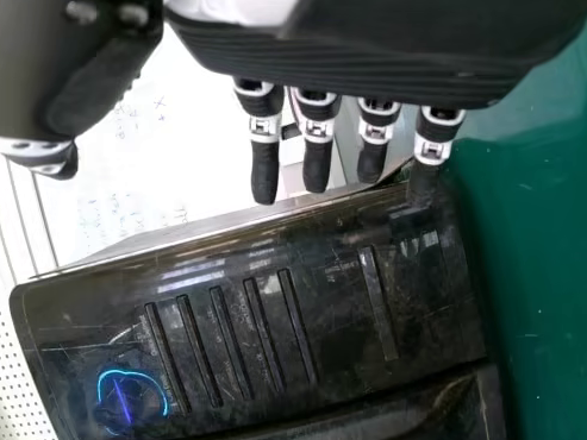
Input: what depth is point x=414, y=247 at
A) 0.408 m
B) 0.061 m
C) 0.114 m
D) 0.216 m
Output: D
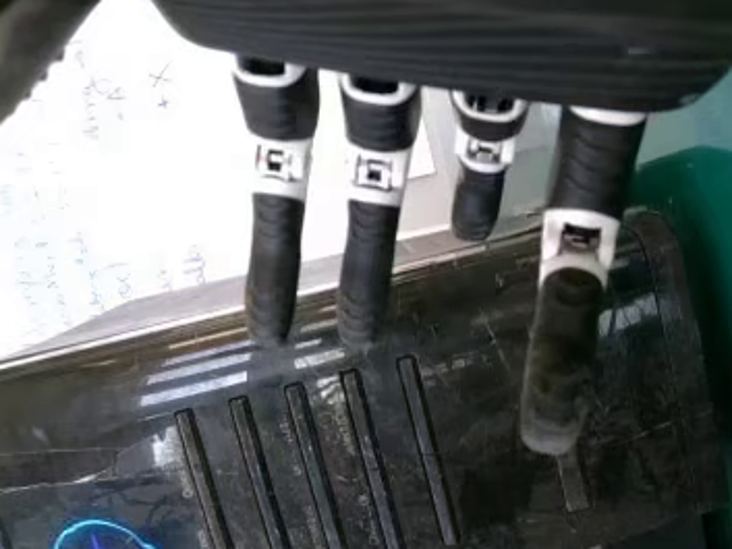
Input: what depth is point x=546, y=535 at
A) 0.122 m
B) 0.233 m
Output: B
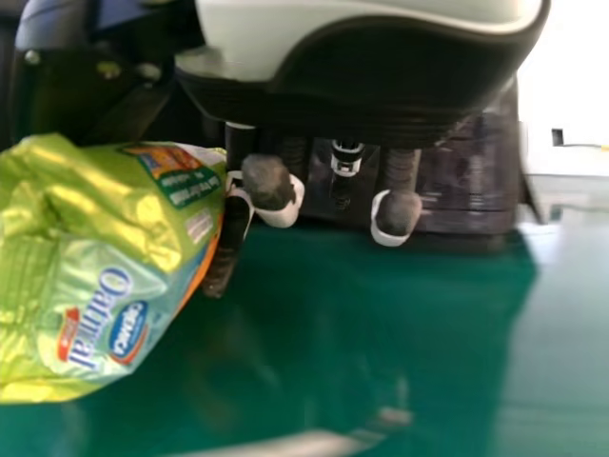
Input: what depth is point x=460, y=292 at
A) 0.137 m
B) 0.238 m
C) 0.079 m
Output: A
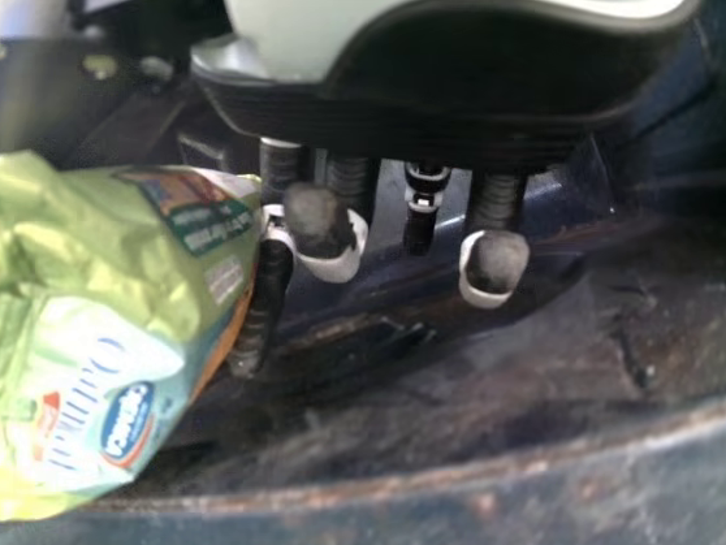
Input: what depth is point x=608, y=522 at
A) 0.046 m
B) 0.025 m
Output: A
